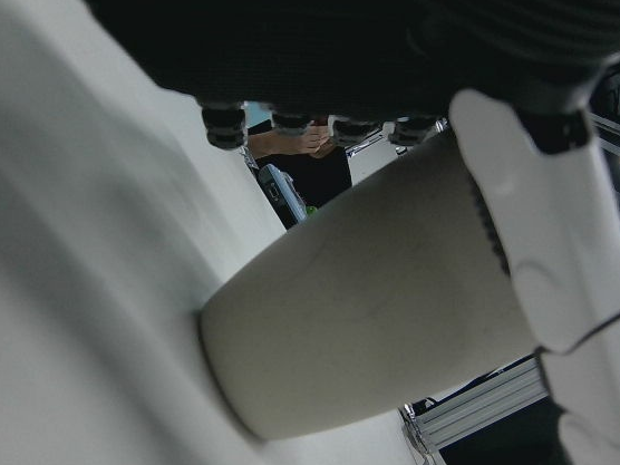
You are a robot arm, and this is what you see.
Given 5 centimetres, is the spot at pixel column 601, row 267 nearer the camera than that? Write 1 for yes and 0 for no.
0
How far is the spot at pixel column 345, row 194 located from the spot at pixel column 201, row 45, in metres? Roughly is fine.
0.08 metres
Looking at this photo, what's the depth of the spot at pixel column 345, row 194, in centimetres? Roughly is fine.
15 centimetres
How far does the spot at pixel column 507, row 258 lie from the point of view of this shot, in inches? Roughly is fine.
3 inches
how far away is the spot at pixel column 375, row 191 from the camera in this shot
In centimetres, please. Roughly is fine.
14 centimetres
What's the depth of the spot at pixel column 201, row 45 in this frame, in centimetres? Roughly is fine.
8 centimetres
